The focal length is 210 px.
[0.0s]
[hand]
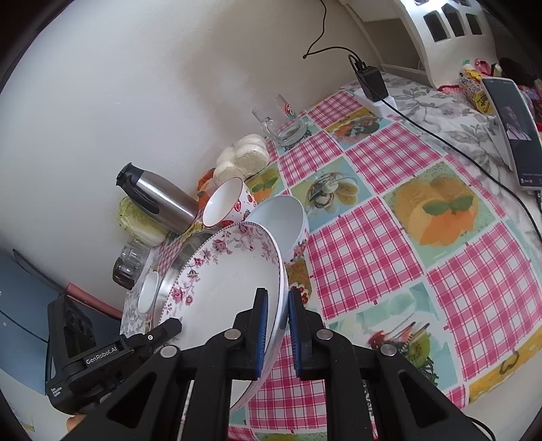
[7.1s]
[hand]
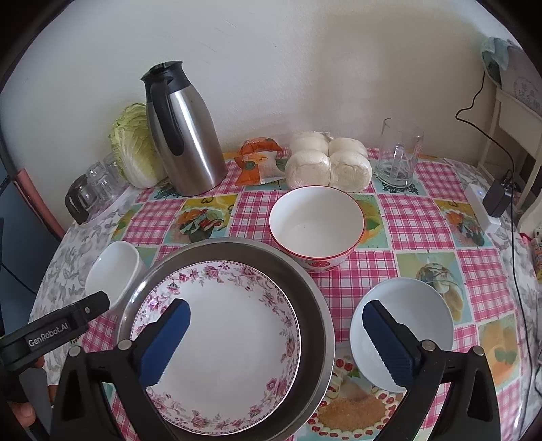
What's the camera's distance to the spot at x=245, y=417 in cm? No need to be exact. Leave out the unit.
12
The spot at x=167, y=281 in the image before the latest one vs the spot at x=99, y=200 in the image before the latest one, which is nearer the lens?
spot at x=167, y=281 in the image before the latest one
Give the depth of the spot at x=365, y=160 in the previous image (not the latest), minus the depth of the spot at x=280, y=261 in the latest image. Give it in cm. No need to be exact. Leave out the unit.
8
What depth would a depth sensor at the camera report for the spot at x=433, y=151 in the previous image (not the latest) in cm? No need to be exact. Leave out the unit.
22
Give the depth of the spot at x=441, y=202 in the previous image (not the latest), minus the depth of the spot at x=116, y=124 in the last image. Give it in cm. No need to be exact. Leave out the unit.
-10
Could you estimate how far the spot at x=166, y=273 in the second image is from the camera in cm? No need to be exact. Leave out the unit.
23
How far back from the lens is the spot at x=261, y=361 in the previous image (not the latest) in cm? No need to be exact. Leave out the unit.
7
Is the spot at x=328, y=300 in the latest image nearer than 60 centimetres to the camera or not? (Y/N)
Y
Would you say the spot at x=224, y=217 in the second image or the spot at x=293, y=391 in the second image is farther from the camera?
spot at x=224, y=217 in the second image
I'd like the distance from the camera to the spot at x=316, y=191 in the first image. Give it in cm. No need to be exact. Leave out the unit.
33
